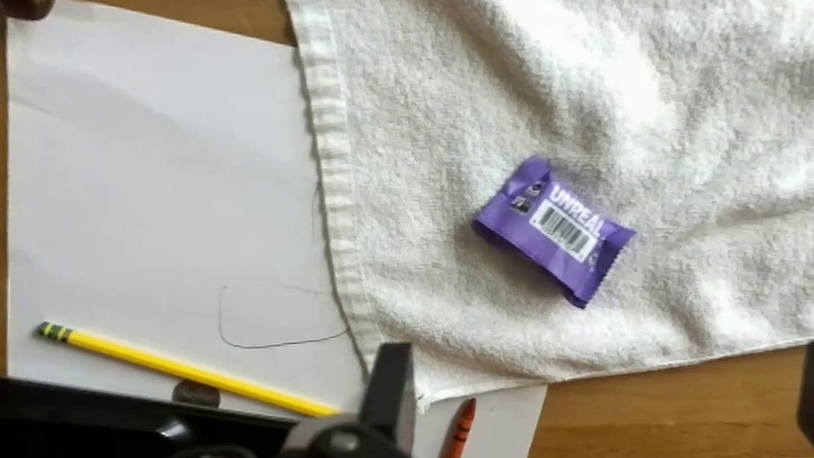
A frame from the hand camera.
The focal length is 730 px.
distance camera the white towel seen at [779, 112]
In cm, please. Somewhere near 35.0 cm.
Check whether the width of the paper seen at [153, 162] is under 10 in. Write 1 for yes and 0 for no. 1
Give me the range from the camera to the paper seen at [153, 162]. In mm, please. Maybe 345 mm.
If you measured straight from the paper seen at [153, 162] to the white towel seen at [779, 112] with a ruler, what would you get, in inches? I'd say 11.8 in.
